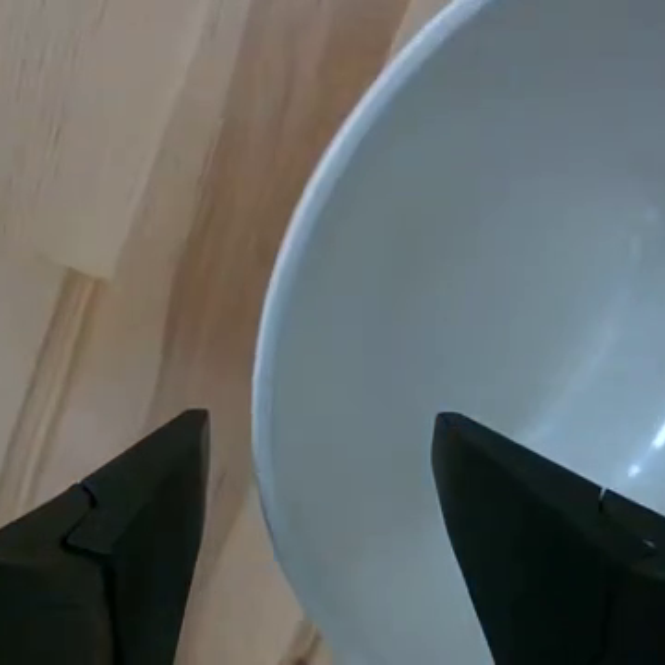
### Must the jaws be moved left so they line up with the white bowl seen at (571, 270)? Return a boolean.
False

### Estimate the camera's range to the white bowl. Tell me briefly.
The white bowl is at a depth of 0.156 meters.

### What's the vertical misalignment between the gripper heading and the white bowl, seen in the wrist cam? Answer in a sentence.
Looking through the wrist camera, the vertical separation between the gripper's forward line and the white bowl is 0.019 meters up.

